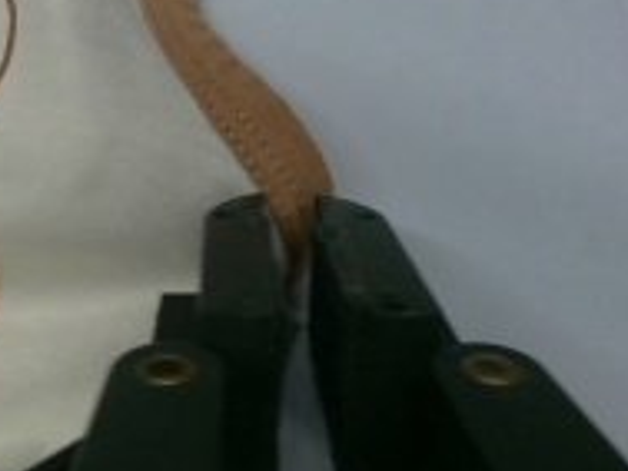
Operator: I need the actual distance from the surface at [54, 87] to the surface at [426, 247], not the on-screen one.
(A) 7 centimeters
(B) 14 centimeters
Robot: A
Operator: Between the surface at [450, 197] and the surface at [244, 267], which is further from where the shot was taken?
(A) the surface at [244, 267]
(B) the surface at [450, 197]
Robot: B
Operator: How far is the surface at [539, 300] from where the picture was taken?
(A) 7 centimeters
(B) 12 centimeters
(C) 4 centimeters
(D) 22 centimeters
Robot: B
